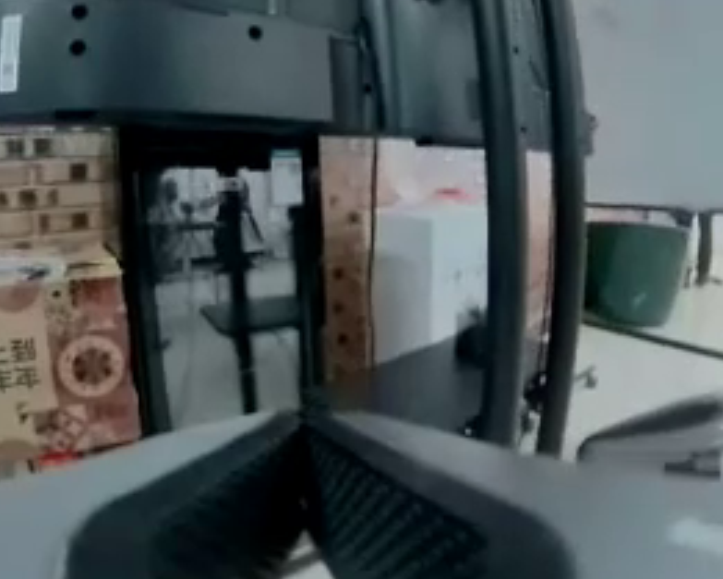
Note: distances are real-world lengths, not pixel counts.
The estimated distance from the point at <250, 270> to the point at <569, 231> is 52 centimeters.
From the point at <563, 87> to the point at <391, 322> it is 82 centimeters.
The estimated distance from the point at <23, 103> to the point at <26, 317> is 40 centimeters.
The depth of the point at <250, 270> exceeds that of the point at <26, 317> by 23 centimeters.
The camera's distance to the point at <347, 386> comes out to 68 centimeters.
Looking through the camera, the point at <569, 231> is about 62 centimeters away.
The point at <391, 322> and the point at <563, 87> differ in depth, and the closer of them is the point at <563, 87>.
